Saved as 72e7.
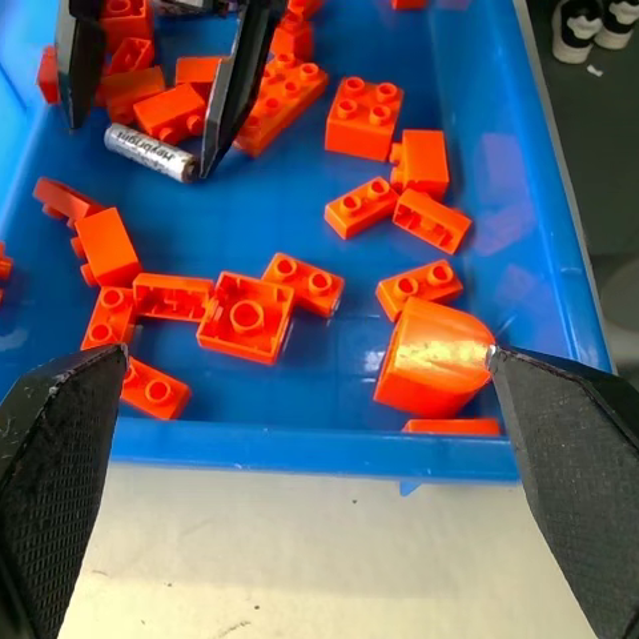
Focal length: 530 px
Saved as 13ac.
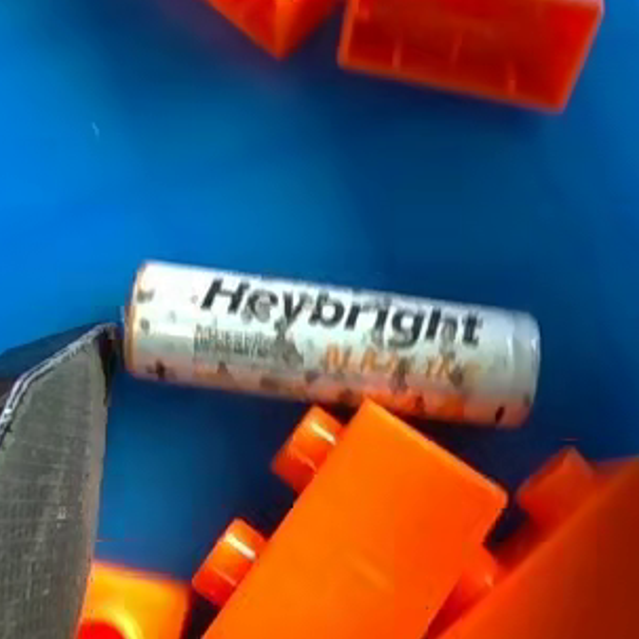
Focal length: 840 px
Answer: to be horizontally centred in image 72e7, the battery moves right.
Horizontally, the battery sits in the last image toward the left.
